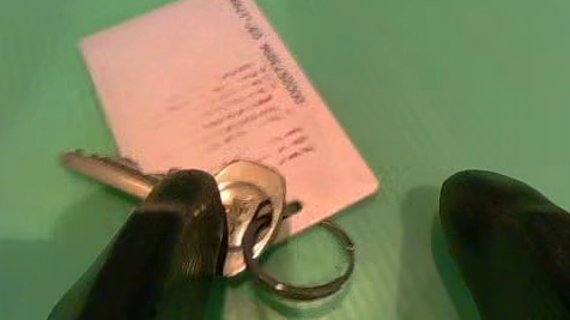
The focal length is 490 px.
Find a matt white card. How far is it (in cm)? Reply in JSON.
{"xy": [202, 88], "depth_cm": 12.8}
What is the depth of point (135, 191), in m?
0.110
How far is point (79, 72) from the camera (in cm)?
13.3
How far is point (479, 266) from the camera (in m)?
0.088
